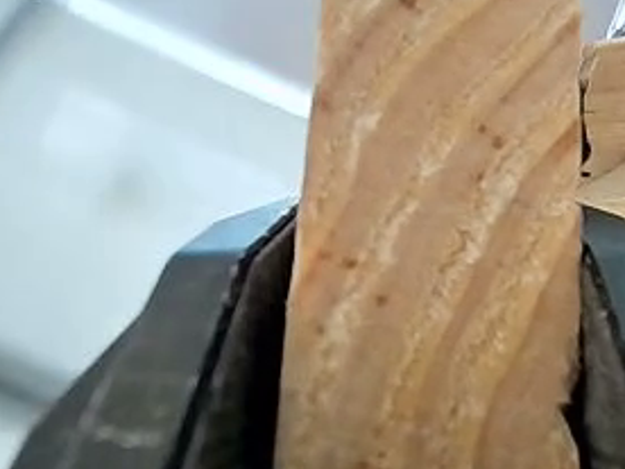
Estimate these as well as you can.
**Question:** How far does the camera sit from the spot at pixel (544, 220)?
**Answer:** Roughly 7.0 cm

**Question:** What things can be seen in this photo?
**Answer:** wooden pieces, dark gripper fingers, a pale blurry background

**Question:** Let me know the depth of the board @ (440, 195).
**Answer:** Roughly 7.2 cm

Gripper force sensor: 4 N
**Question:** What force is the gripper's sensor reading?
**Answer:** 4 N

**Question:** Checking: how far is the board @ (440, 195) from the spot at pixel (365, 293)?
**Answer:** Roughly 1.3 cm

**Question:** Estimate the distance from the camera to the spot at pixel (456, 413).
**Answer:** Roughly 6.5 cm

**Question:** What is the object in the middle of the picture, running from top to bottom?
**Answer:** a piece of wood

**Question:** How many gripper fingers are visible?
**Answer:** There are two gripper fingers visible.

